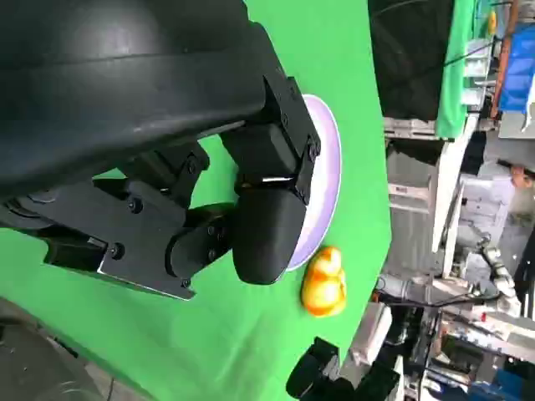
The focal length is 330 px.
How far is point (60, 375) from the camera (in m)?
0.403
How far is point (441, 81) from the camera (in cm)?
95.4
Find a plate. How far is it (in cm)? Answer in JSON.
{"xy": [329, 180], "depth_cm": 44.4}
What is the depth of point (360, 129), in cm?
56.0
